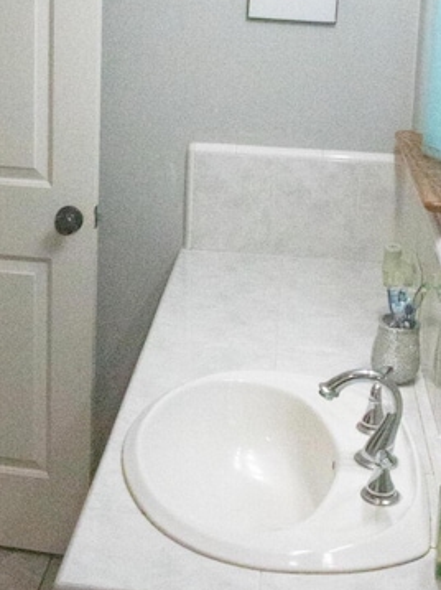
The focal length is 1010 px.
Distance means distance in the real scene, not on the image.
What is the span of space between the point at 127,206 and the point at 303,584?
1373 millimetres

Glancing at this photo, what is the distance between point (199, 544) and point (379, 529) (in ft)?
0.82

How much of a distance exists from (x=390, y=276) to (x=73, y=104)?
817 mm

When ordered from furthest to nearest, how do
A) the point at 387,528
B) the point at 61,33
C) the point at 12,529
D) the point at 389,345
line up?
the point at 12,529 > the point at 61,33 > the point at 389,345 > the point at 387,528

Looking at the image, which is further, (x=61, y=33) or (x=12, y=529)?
(x=12, y=529)

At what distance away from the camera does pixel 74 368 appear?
2.55 m

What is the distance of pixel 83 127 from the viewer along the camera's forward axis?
7.69ft

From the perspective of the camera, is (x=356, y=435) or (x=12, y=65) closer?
(x=356, y=435)

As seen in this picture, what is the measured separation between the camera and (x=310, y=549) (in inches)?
55.4

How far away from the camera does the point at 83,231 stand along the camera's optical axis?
7.97ft

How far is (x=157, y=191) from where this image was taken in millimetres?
2539

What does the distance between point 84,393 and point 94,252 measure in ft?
1.19

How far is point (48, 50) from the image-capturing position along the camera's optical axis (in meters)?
2.29

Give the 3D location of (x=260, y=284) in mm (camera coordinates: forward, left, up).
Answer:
(2386, -91, 28)

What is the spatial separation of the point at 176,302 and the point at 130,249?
39cm

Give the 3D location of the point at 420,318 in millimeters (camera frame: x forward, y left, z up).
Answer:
(2047, -385, -40)

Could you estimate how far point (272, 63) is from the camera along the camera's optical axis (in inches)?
94.7

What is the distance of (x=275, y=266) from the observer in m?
2.50

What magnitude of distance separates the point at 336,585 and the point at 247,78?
1.38m

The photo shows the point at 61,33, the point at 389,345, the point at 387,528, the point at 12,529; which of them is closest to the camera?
the point at 387,528

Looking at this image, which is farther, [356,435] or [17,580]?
[17,580]

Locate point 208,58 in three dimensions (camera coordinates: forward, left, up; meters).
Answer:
(2.41, 0.03, 0.57)

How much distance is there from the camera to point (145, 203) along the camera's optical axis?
8.37 ft
